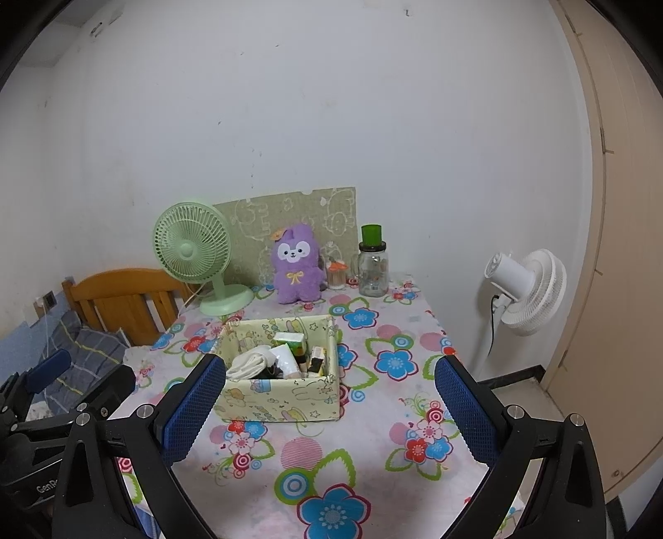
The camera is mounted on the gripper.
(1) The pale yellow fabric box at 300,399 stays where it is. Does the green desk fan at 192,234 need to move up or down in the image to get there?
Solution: down
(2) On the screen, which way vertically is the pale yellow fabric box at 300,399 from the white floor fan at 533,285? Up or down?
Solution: down
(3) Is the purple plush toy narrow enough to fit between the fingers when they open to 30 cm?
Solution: Yes.
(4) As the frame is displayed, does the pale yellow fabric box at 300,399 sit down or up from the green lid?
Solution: down
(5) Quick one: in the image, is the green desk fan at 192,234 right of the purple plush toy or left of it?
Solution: left
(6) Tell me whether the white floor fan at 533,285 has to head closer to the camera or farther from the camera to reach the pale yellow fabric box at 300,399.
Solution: closer
